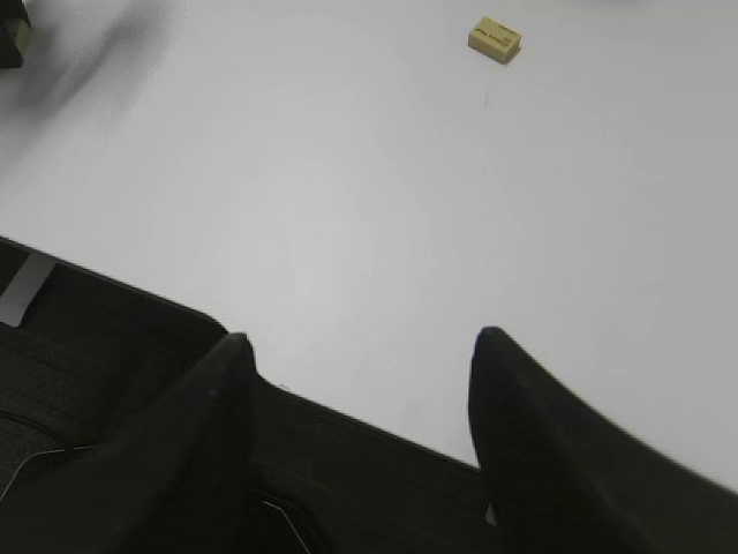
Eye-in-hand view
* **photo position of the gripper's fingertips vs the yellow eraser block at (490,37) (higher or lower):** lower
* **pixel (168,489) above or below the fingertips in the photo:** below
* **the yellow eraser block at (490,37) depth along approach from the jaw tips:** 32.3 cm
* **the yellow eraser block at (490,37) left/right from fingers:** 9.3 cm to the right
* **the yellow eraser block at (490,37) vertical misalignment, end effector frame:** 4.8 cm up
